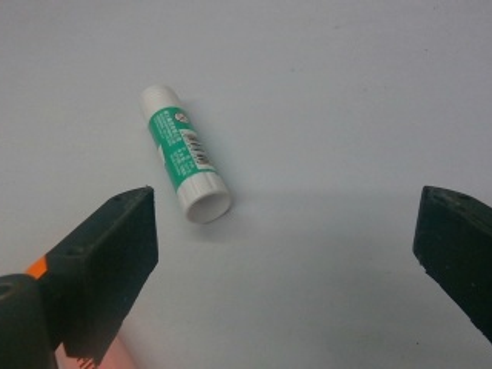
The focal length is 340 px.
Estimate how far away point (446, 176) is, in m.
0.164
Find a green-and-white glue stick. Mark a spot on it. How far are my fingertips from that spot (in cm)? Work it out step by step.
Where the fingertips would meet: at (280, 203), depth ~ 11.2 cm
Green-and-white glue stick: at (185, 154), depth ~ 17.6 cm
Forward = object depth - fingertip depth = 17.6 - 11.2 = 6.4 cm
Right of the fingertips ~ -4.5 cm
Down from the fingertips ~ -2.2 cm
Total distance = sqrt(forward**2 + right**2 + down**2) = sqrt(6.4**2 + (-4.5)**2 + (-2.2)**2) = 8.1 cm
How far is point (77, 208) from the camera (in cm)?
20.6
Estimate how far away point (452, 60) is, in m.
0.202
